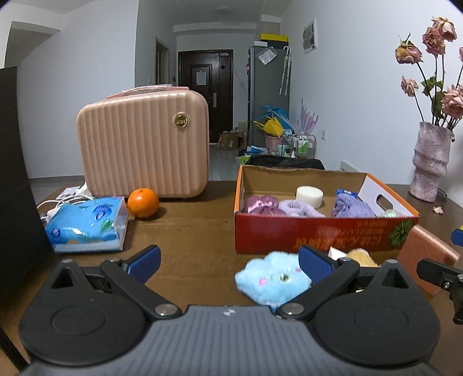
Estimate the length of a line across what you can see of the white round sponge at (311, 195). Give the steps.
Real span ≈ 6.3 cm
Endpoints: (296, 188), (322, 201)
Span in the image = √((322 - 296)² + (201 - 188)²) = 29 px
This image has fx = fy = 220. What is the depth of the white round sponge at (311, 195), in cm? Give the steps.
Distance from the camera = focal length × real span / span in the image = 220 × 6.3 / 29 = 47.8 cm
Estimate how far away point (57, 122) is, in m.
2.255
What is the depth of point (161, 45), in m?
2.955
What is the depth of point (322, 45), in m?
1.507
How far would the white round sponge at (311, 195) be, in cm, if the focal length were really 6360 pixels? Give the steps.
Distance from the camera = focal length × real span / span in the image = 6360 × 6.3 / 29 = 1381.7 cm
